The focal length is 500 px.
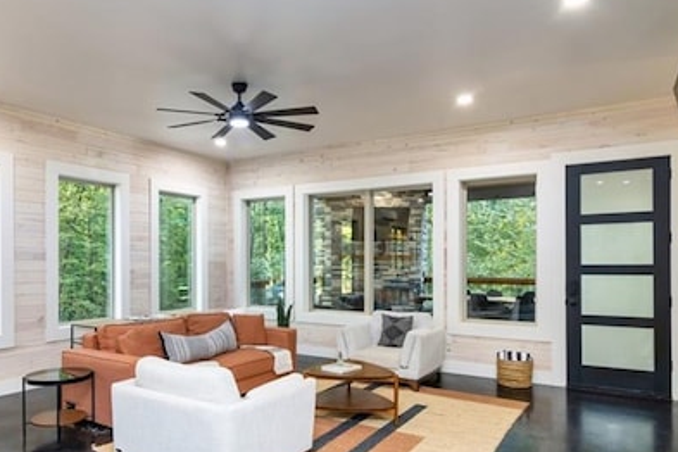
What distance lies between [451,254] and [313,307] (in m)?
2.20

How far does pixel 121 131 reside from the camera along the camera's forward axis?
20.0 ft

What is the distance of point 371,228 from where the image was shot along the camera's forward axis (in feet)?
23.5

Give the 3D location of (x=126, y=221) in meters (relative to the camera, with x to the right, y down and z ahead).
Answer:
(-2.71, -0.05, 6.15)

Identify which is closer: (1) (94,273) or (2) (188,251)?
(1) (94,273)

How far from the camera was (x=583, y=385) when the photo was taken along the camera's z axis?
563cm

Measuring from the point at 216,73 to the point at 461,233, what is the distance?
354 cm

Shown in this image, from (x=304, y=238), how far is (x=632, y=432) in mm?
4485

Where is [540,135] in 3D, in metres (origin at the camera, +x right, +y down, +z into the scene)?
(2.21, -0.99, 6.02)

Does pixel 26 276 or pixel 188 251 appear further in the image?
pixel 188 251

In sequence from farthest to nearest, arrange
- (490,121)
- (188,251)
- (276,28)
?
(188,251) > (490,121) > (276,28)

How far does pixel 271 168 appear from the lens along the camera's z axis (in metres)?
7.71

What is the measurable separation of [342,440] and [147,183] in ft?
14.3

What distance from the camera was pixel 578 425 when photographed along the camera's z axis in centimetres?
439

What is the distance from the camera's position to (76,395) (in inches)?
155

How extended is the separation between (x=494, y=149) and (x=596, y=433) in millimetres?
3276

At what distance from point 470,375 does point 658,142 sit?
3117 mm

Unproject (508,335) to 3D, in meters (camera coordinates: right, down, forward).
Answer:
(1.91, 1.28, 5.98)

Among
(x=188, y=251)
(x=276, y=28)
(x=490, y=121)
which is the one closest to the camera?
(x=276, y=28)

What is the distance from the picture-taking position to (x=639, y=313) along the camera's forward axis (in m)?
5.49

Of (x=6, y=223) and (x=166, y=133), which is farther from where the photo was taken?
(x=166, y=133)

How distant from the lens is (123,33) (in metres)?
3.54

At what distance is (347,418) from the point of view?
4.30 metres
